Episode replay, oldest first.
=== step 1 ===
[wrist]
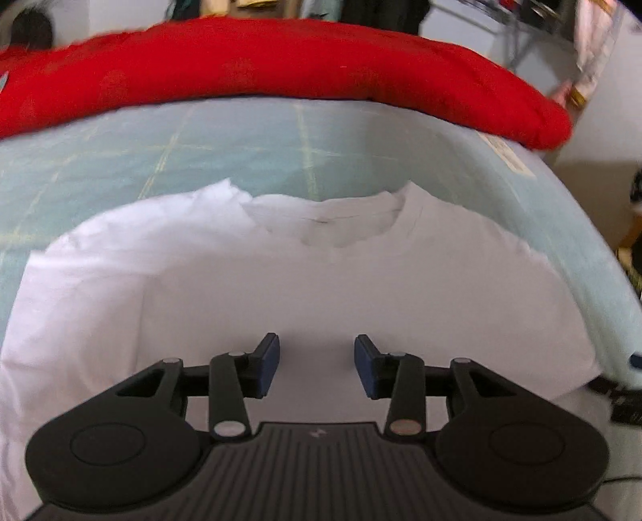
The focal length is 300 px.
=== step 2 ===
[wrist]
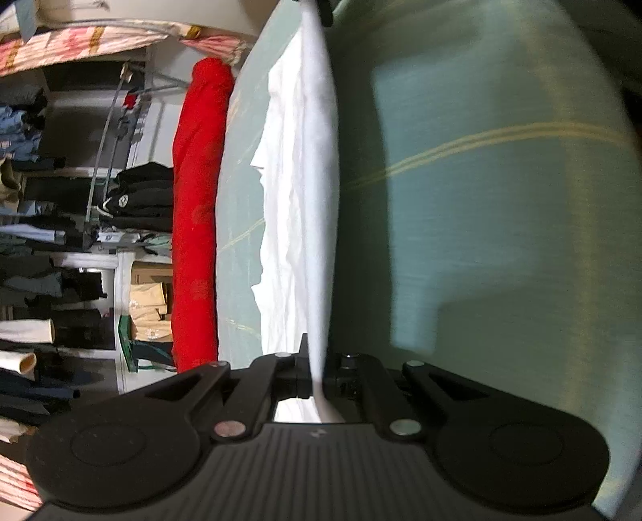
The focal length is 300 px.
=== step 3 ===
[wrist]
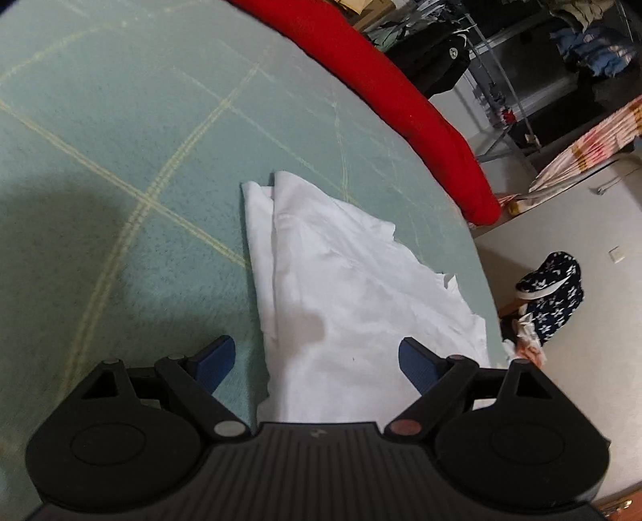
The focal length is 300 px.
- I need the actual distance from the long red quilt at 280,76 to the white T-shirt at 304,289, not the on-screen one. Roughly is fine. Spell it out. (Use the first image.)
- fourteen inches
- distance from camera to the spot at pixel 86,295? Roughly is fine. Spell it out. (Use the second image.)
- seventy-five inches
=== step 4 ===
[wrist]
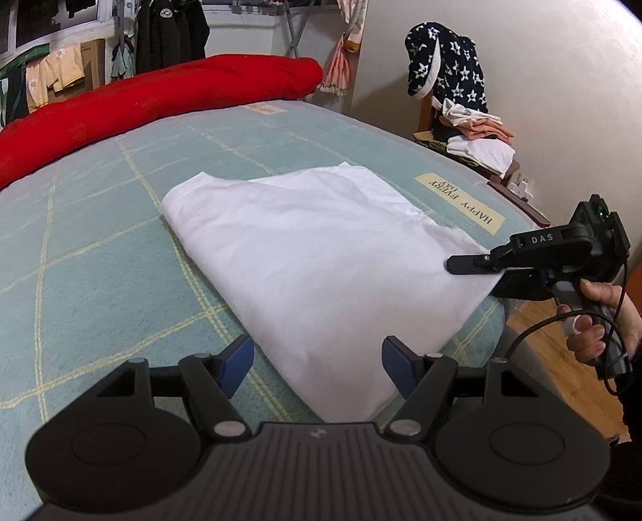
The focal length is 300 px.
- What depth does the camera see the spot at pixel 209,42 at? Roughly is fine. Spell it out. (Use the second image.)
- fifty-eight inches
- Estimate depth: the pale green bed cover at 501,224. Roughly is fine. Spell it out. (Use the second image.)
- four inches
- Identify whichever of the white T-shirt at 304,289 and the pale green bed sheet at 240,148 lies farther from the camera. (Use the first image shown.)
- the pale green bed sheet
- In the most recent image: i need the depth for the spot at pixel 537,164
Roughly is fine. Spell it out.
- forty-three inches
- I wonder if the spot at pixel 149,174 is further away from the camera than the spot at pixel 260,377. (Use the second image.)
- yes
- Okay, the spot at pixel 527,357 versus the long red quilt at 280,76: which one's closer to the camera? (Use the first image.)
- the spot at pixel 527,357
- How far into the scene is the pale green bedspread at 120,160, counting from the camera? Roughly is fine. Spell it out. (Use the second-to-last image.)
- five inches
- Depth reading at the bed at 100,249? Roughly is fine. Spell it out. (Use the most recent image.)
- ten inches
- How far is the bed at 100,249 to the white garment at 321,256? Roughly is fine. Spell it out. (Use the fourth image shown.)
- nine inches
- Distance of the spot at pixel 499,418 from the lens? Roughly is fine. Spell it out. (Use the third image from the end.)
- two inches
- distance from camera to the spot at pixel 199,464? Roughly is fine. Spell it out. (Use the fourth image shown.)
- two inches
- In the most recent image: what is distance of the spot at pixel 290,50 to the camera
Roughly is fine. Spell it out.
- seventy-six inches
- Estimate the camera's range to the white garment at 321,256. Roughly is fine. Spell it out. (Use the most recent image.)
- ten inches
